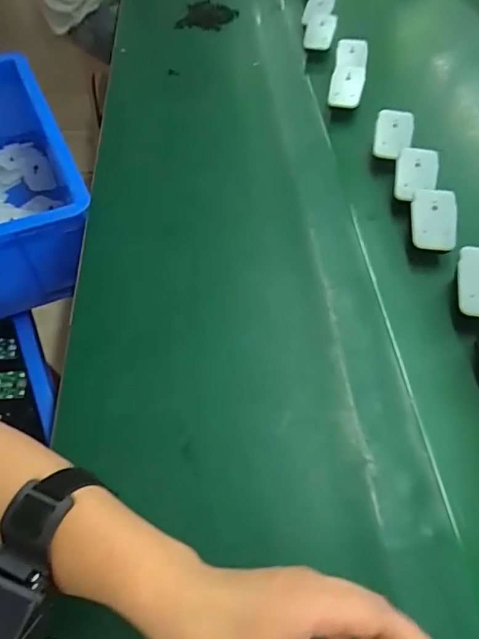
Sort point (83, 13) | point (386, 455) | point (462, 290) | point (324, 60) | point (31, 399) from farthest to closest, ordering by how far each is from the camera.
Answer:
point (83, 13)
point (324, 60)
point (31, 399)
point (462, 290)
point (386, 455)

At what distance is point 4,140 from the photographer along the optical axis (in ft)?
2.446

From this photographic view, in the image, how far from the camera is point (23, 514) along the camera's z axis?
27.7 cm

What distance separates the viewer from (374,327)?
1.403ft

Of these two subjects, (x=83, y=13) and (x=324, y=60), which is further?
(x=83, y=13)

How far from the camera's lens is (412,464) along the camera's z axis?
0.363 m

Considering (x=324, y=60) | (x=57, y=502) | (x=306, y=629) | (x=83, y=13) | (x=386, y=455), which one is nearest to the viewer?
(x=306, y=629)

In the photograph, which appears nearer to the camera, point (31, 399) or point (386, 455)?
point (386, 455)

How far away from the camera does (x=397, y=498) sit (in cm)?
35.3

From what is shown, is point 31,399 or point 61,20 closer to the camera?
point 31,399

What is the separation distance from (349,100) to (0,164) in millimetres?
525

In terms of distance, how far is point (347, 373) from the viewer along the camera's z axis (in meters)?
0.413

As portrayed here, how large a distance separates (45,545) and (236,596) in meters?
0.113

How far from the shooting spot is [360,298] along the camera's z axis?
1.472 feet

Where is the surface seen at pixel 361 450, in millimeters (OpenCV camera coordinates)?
(95, 102, 373)

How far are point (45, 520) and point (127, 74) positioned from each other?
2.183 ft

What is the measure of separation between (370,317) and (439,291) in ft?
0.288

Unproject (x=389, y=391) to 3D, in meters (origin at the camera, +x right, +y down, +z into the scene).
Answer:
(0.123, 0.059, 0.394)

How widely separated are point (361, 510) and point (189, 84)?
659 mm

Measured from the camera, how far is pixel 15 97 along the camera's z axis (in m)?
0.696

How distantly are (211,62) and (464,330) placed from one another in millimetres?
544

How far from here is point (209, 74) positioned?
740mm

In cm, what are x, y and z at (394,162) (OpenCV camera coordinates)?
(17.4, -17.5, 53.7)
